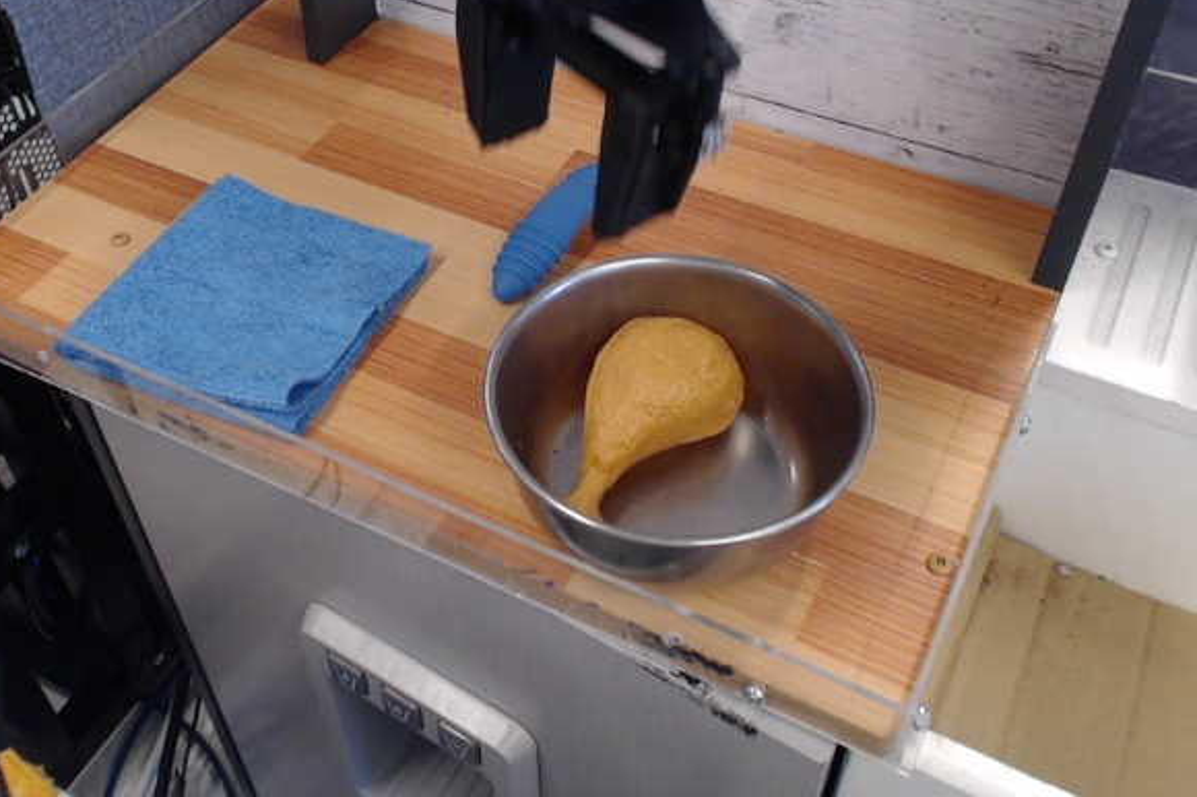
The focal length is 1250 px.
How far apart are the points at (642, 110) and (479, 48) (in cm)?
6.8
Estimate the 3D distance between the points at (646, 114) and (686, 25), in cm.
2.4
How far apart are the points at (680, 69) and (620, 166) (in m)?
0.029
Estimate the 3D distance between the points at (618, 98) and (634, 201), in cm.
2.9
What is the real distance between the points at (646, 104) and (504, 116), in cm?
7.8
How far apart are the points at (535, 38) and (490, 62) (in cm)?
1.8
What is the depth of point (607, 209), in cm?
33.9
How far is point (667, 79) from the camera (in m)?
0.312
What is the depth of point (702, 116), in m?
0.312
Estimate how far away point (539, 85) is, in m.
0.381
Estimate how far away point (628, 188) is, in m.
0.328
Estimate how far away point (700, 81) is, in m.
0.306
